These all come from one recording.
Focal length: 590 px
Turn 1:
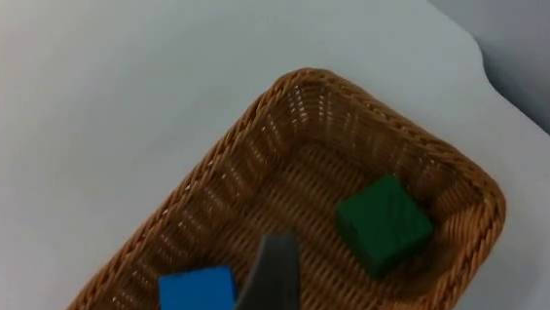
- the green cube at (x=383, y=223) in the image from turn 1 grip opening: 6 cm
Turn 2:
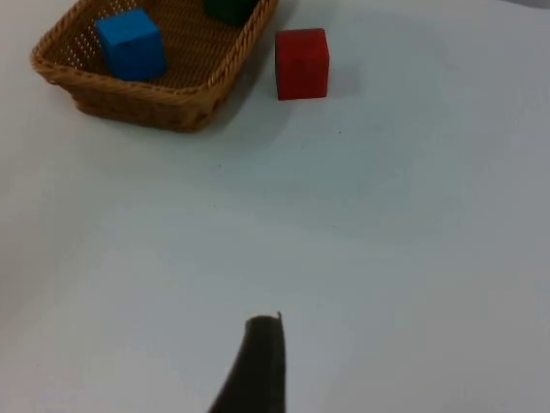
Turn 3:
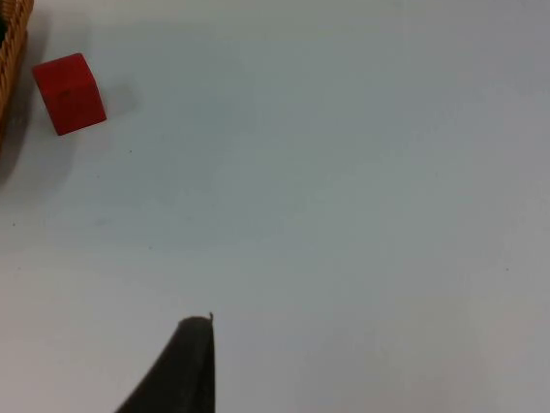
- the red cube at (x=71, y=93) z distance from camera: 54 cm
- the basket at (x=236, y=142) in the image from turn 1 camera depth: 45 cm
